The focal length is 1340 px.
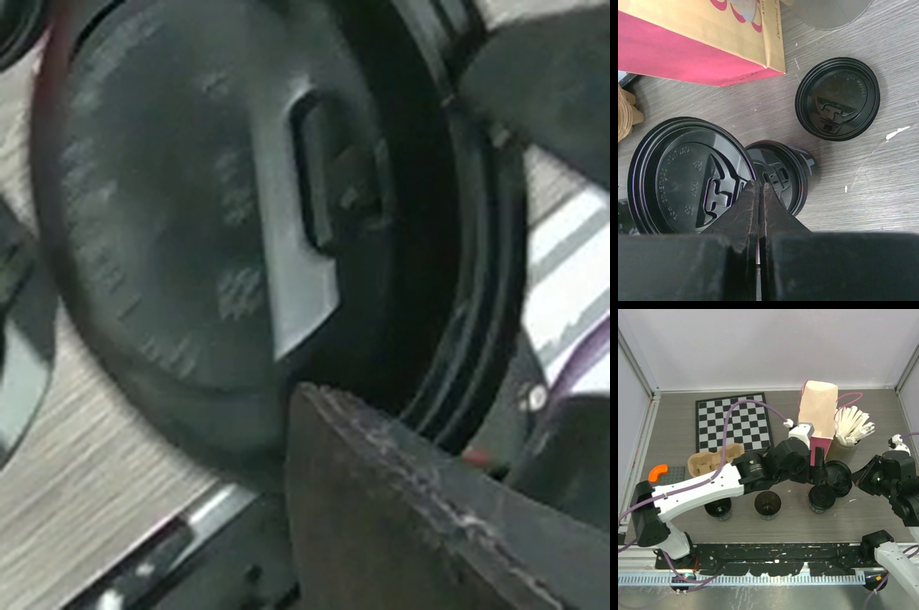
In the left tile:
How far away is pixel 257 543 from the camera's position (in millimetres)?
455

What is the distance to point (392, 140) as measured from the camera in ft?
0.683

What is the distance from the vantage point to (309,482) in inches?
5.74

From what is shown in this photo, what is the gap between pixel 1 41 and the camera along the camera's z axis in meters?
0.361

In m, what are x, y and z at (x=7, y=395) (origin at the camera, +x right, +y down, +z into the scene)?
(-0.065, 0.020, 0.286)

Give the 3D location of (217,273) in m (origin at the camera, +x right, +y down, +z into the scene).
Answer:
(-0.012, -0.004, 0.183)

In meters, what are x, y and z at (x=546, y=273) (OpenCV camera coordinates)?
(0.089, -0.013, 0.551)

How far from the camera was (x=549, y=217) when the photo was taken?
21.76 inches

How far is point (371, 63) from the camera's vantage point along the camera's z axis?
0.676 ft

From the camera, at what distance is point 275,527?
1.518ft

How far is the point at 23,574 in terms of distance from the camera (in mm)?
405

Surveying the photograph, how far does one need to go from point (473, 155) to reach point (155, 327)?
60 mm

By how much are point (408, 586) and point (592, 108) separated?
0.107 meters

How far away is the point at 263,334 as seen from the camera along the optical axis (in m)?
0.189
